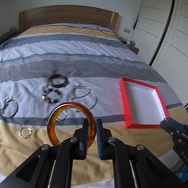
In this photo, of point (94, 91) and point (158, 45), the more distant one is point (158, 45).
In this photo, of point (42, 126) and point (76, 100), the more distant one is point (76, 100).
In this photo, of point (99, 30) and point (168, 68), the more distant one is point (99, 30).
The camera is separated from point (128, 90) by 38.3 centimetres.
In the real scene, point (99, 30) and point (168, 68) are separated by 117.2 centimetres, point to point.
